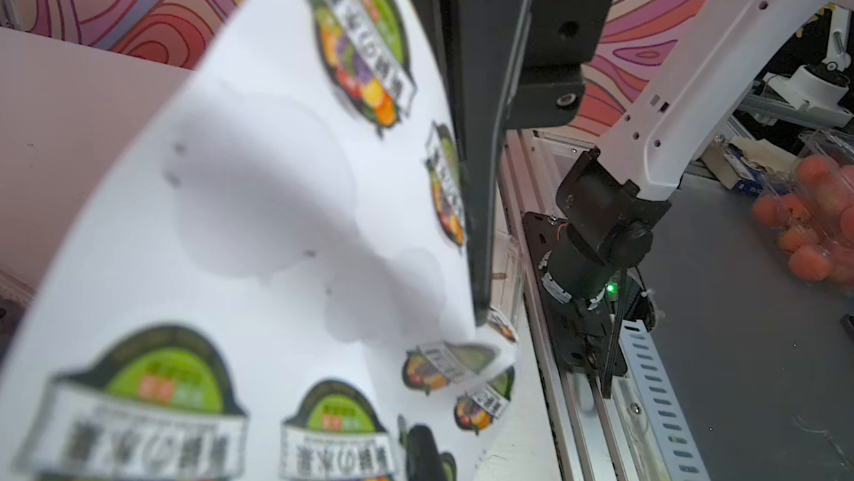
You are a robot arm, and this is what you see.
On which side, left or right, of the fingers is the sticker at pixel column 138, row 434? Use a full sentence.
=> The side of the gripper that the sticker at pixel column 138, row 434 is on is the left.
